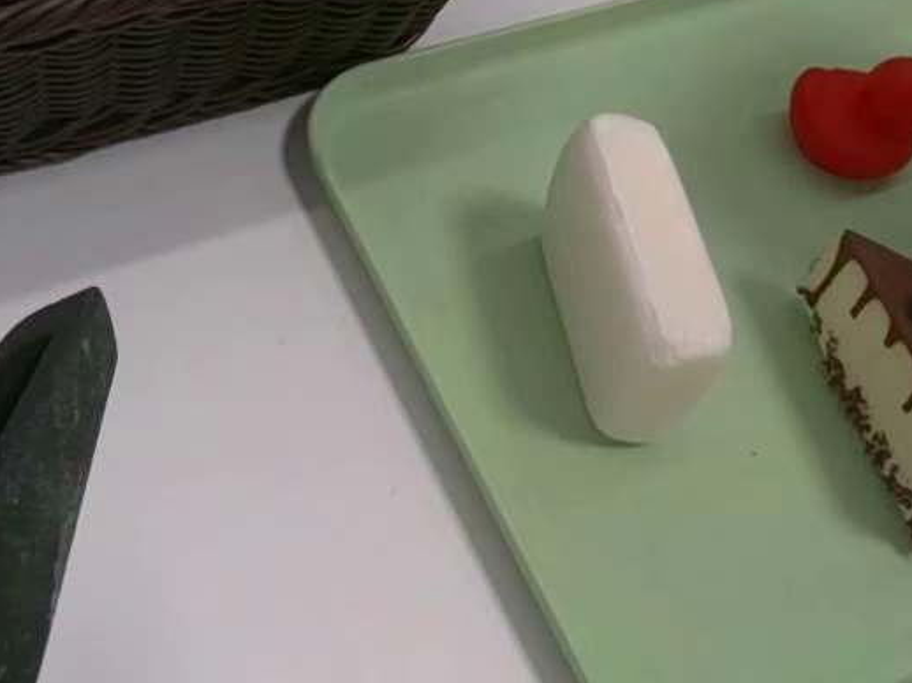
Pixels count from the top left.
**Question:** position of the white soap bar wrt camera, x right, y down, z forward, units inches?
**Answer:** (2.0, -1.2, 12.4)

